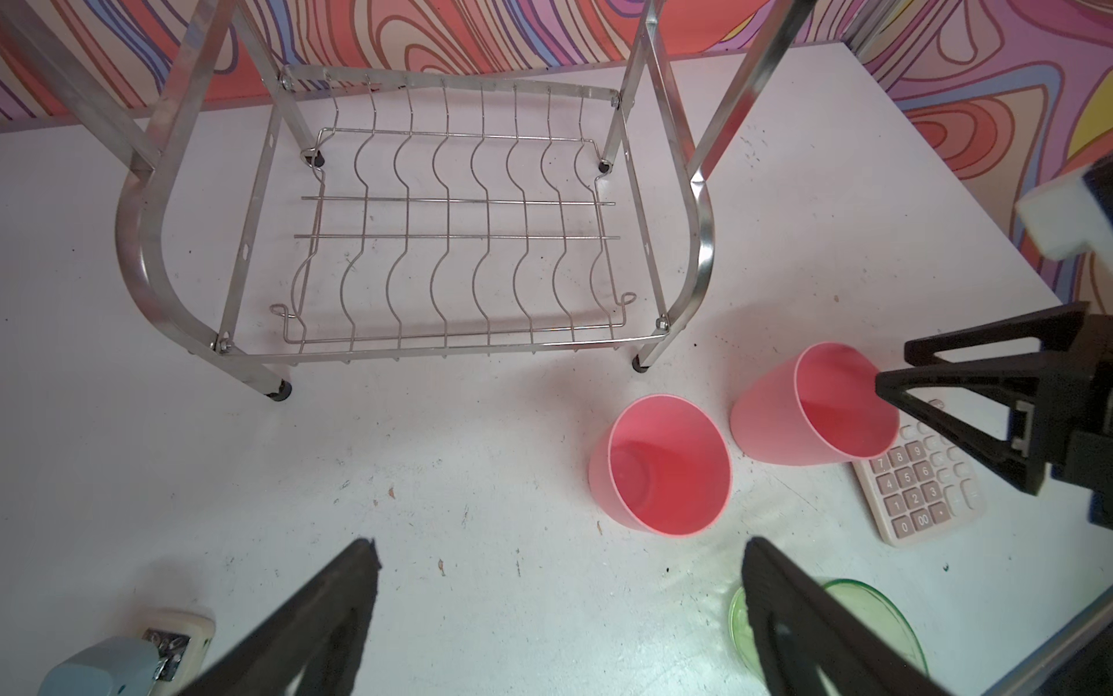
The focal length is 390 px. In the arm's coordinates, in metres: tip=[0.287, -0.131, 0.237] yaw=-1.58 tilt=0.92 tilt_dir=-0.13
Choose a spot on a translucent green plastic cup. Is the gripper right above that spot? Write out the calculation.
Translucent green plastic cup: pixel (871, 607)
Going straight down, the gripper lands at: (509, 550)
Offset right in the image ≈ 0.221 m
Offset up in the image ≈ -0.032 m
Image right, in the arm's axes = (cos(yaw), sin(yaw)) = (cos(-1.58), sin(-1.58)) = (-0.009, -1.000)
Image up, in the arm's axes = (-sin(yaw), cos(yaw)) = (1.000, -0.009)
Move = offset right × image right + offset up × image up = 0.221 × (-0.009, -1.000) + (-0.032) × (1.000, -0.009) = (-0.034, -0.221) m
Target = tip + move = (0.287, -0.131) + (-0.034, -0.221) = (0.253, -0.352) m
Length of the move = √((-0.034)² + (-0.221)²) = 0.224 m
Lined up (within 0.02 m)? 0.224 ≥ 0.02, so no
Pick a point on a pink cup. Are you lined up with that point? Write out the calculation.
Pink cup: pixel (844, 431)
Going straight down, the gripper lands at: (509, 550)
Offset right in the image ≈ 0.245 m
Offset up in the image ≈ 0.073 m
Image right, in the arm's axes = (cos(yaw), sin(yaw)) = (cos(-1.58), sin(-1.58)) = (-0.009, -1.000)
Image up, in the arm's axes = (-sin(yaw), cos(yaw)) = (1.000, -0.009)
Move = offset right × image right + offset up × image up = 0.245 × (-0.009, -1.000) + 0.073 × (1.000, -0.009) = (0.071, -0.246) m
Target = tip + move = (0.287, -0.131) + (0.071, -0.246) = (0.358, -0.377) m
Length of the move = √(0.071² + (-0.246)²) = 0.256 m
Lined up (within 0.02 m)? 0.256 ≥ 0.02, so no
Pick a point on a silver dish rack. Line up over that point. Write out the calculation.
Silver dish rack: pixel (461, 196)
Going straight down, the gripper lands at: (509, 550)
Offset right in the image ≈ -0.065 m
Offset up in the image ≈ 0.314 m
Image right, in the arm's axes = (cos(yaw), sin(yaw)) = (cos(-1.58), sin(-1.58)) = (-0.009, -1.000)
Image up, in the arm's axes = (-sin(yaw), cos(yaw)) = (1.000, -0.009)
Move = offset right × image right + offset up × image up = -0.065 × (-0.009, -1.000) + 0.314 × (1.000, -0.009) = (0.315, 0.062) m
Target = tip + move = (0.287, -0.131) + (0.315, 0.062) = (0.602, -0.069) m
Length of the move = √(0.315² + 0.062²) = 0.321 m
Lined up before moving (within 0.02 m)? 0.321 ≥ 0.02, so no
